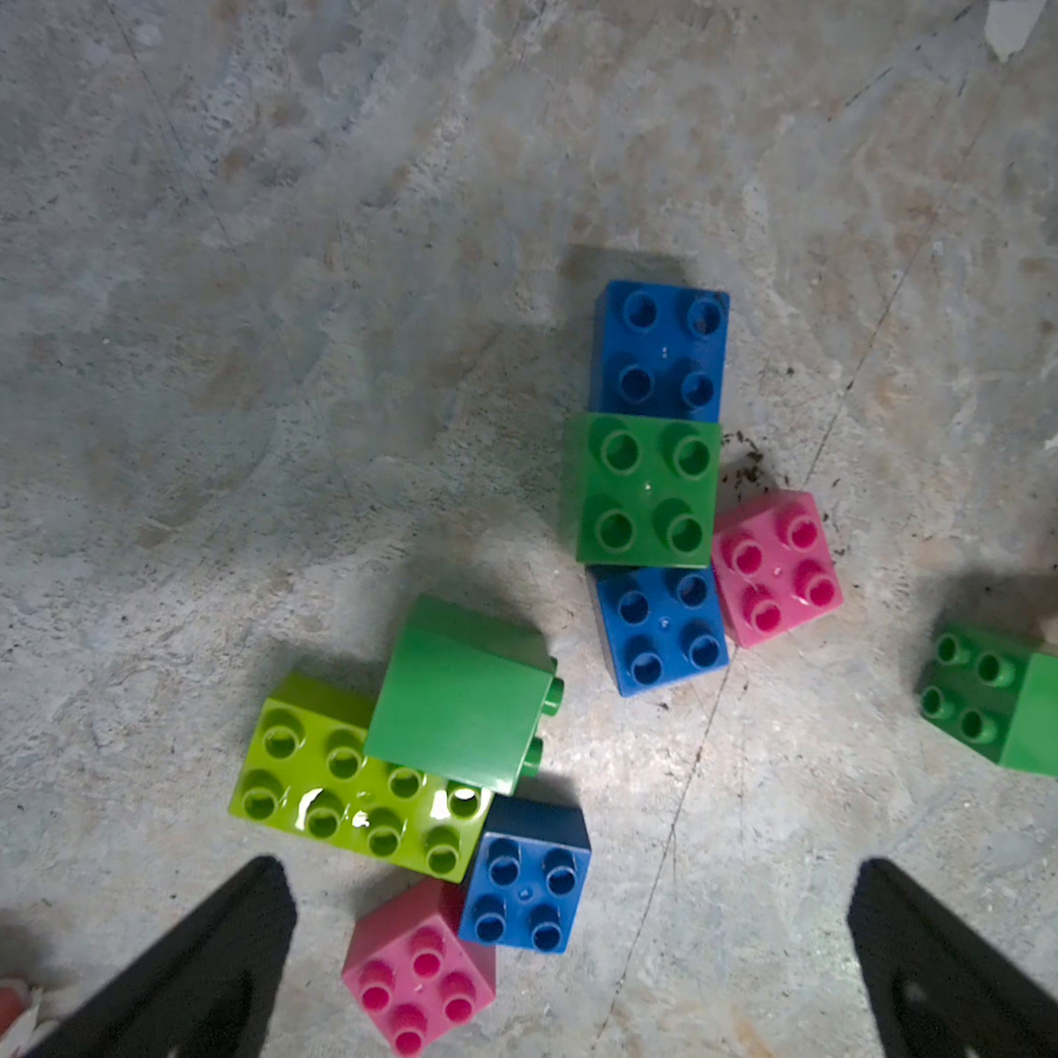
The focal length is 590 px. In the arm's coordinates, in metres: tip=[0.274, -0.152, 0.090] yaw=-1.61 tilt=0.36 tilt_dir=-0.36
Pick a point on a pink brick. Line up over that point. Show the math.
Pink brick: at (419, 979)
Where the gripper would land: (545, 729)
Offset right in the image: about -0.034 m
Offset up in the image: about -0.068 m
Image right, in the arm's axes = (cos(yaw), sin(yaw)) = (cos(-1.61), sin(-1.61)) = (-0.039, -0.999)
Image up, in the arm's axes = (-sin(yaw), cos(yaw)) = (0.999, -0.039)
Move = offset right * image right + offset up * image up = -0.034 * (-0.039, -0.999) + (-0.068) * (0.999, -0.039) = (-0.067, 0.037) m
Target = tip + move = (0.274, -0.152) + (-0.067, 0.037) = (0.207, -0.115) m
Distance to move = sqrt((-0.067)^2 + 0.037^2) = 0.077 m
Lined up to begin with (within 0.02 m)? 0.077 >= 0.02, so no
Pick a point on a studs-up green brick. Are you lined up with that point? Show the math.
Studs-up green brick: at (1036, 707)
Where the gripper would land: (545, 729)
Offset right in the image: about 0.138 m
Offset up in the image: about -0.003 m
Image right, in the arm's axes = (cos(yaw), sin(yaw)) = (cos(-1.61), sin(-1.61)) = (-0.039, -0.999)
Image up, in the arm's axes = (-sin(yaw), cos(yaw)) = (0.999, -0.039)
Move = offset right * image right + offset up * image up = 0.138 * (-0.039, -0.999) + (-0.003) * (0.999, -0.039) = (-0.008, -0.138) m
Target = tip + move = (0.274, -0.152) + (-0.008, -0.138) = (0.266, -0.290) m
Distance to move = sqrt((-0.008)^2 + (-0.138)^2) = 0.138 m
Lined up (within 0.02 m)? 0.138 >= 0.02, so no
